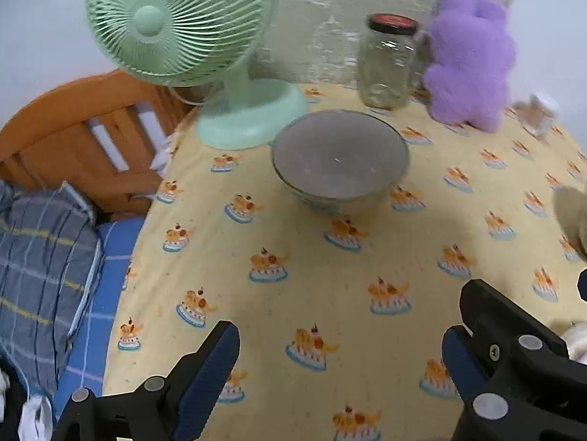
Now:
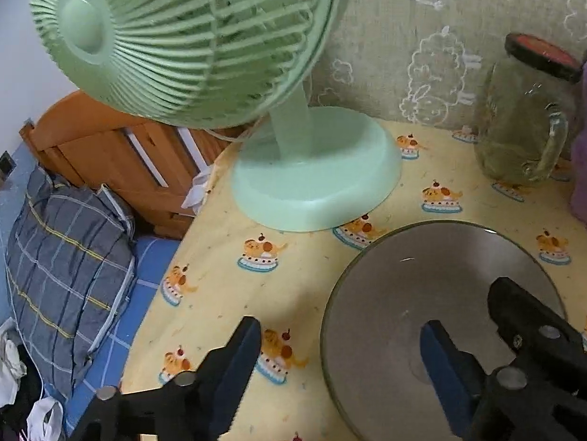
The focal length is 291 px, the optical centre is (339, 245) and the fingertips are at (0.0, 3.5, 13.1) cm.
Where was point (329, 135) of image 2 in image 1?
[260, 94]
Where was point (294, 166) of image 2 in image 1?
[240, 113]
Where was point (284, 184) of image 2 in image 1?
[234, 122]
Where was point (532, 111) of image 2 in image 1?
[386, 59]
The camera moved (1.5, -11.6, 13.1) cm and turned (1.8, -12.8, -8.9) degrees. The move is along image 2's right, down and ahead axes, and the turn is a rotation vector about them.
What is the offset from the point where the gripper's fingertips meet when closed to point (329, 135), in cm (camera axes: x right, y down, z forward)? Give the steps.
Match in image 1: (260, 94)
Lens distortion: too large to triangulate
Depth ≈ 27.6 cm
Right of the camera ≈ -1.0 cm
Down from the camera ≈ -11.0 cm
Offset = (right, down, depth) - fingertips = (-1.0, -11.0, 27.6) - (0.0, 3.5, 13.1) = (-1.0, -14.5, 14.5) cm
Would the fingertips close on that exact spot? no
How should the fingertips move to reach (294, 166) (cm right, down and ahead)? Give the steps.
Match in image 1: (240, 113)
Lens distortion: too large to triangulate
Depth ≈ 25.7 cm
Right of the camera ≈ -4.0 cm
Down from the camera ≈ -7.3 cm
Offset = (right, down, depth) - fingertips = (-4.0, -7.3, 25.7) - (0.0, 3.5, 13.1) = (-4.0, -10.8, 12.6) cm
Would the fingertips close on that exact spot? no
